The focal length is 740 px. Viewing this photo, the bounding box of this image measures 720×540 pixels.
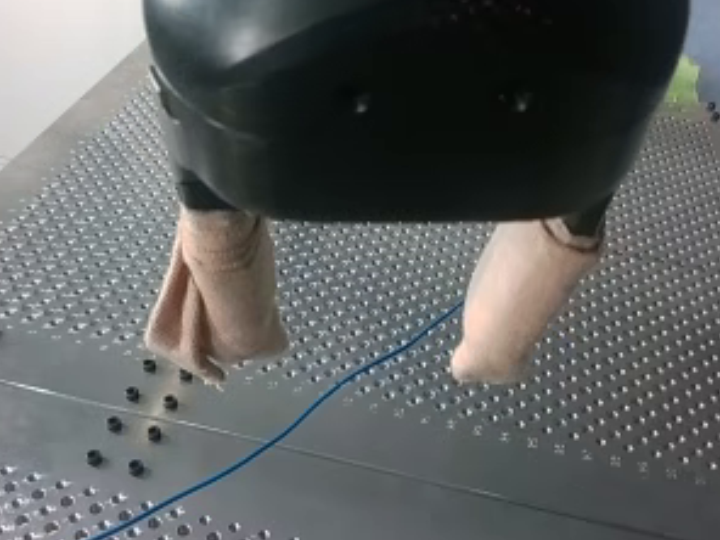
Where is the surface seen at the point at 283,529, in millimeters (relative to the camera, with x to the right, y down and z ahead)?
(-49, 167, 472)

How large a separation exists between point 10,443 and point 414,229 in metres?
0.417

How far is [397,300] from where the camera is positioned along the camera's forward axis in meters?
0.659

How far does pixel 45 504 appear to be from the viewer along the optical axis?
46.8 cm

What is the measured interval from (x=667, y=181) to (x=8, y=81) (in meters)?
1.725

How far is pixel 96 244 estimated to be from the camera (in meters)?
0.679

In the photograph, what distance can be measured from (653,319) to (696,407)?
0.102 metres

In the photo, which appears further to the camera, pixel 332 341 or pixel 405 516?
pixel 332 341

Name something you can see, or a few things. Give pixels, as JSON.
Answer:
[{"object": "blue cable", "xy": [295, 424]}]

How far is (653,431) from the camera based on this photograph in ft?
1.872

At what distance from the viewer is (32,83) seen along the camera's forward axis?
6.337 feet

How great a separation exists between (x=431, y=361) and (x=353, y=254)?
14.9 cm

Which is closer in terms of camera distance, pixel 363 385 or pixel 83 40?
pixel 363 385

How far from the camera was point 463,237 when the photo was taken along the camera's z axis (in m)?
0.745

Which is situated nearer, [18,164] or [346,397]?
[346,397]

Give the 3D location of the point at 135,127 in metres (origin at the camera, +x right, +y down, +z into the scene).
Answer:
(-0.261, -0.165, 0.855)

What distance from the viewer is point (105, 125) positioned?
2.798 feet

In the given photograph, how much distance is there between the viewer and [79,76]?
1879 mm
